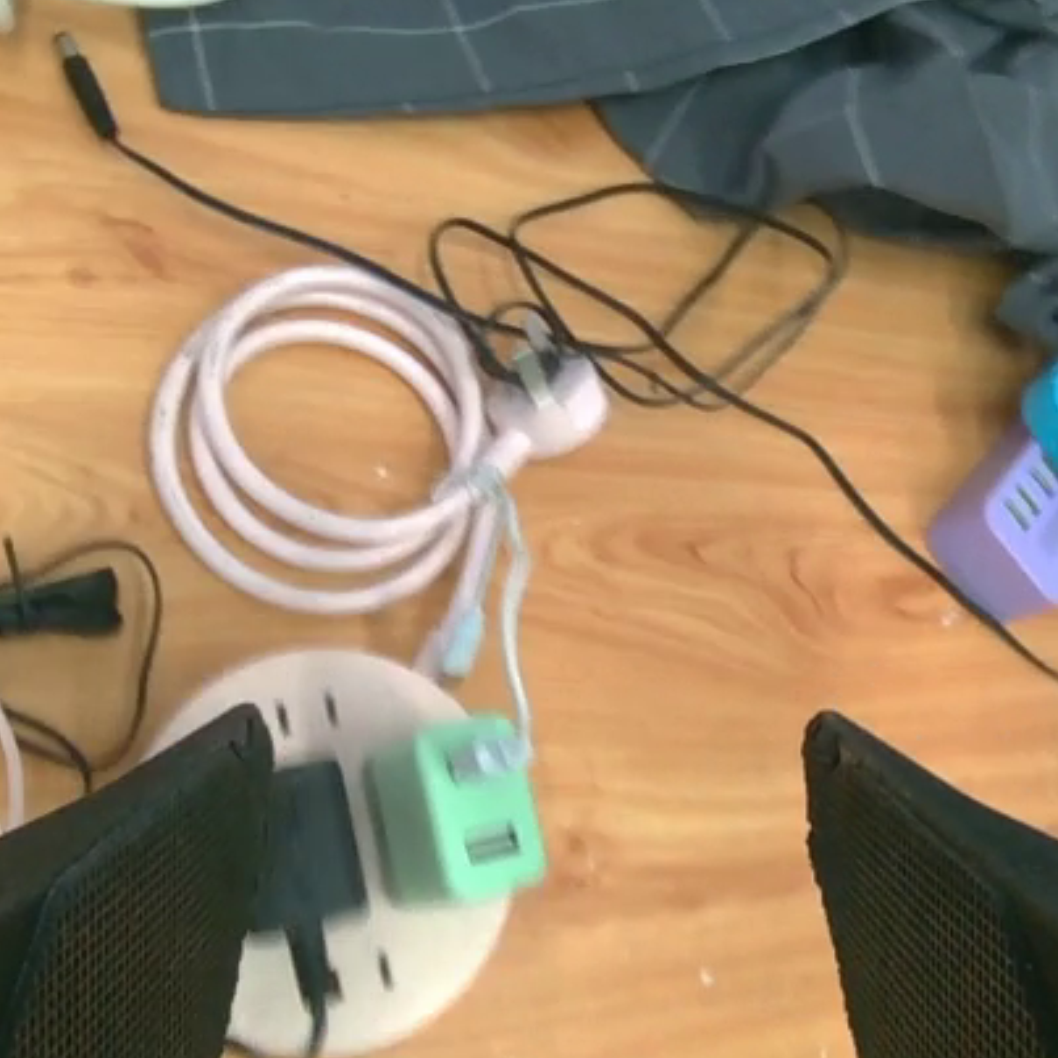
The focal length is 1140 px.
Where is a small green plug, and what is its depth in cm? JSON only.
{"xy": [455, 815], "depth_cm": 25.0}
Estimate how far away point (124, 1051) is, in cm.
9.9
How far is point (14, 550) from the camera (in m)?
0.299
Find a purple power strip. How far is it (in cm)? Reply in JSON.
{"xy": [1017, 526], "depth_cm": 41.1}
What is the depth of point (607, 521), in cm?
37.7
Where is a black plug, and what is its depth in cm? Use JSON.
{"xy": [311, 849], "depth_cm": 23.3}
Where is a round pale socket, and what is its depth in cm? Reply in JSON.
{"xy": [381, 962], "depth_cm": 28.1}
